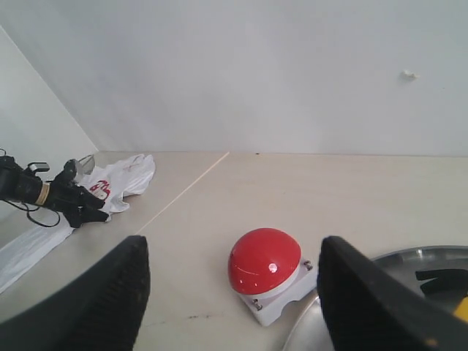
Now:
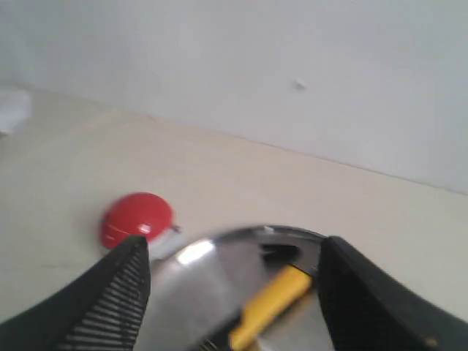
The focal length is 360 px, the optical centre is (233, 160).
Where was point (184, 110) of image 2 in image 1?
[292, 137]
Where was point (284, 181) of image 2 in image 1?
[426, 192]
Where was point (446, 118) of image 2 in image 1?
out of view
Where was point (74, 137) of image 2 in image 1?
[196, 187]
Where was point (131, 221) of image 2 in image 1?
[257, 262]
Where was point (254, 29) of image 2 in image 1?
[350, 31]
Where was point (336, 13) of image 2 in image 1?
out of view
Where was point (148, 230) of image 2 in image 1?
[275, 269]
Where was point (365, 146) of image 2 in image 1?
out of view
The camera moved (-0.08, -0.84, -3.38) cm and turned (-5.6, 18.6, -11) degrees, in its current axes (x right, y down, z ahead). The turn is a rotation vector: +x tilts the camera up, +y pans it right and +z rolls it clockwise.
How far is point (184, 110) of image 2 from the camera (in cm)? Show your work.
In image 1: (292, 137)
Lens distortion: small
Without the rotation = (292, 137) rotated by (5.6, -18.6, 11) degrees = (182, 102)
Parallax in y = 102 - 110 = -8 px, too small to triangulate
Depth ~ 69.3 cm
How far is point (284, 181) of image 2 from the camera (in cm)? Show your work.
In image 1: (426, 192)
Lens distortion: small
Without the rotation = (426, 192) rotated by (5.6, -18.6, 11) degrees = (288, 177)
Parallax in x = 288 - 284 = 4 px, too small to triangulate
Depth ~ 52.2 cm
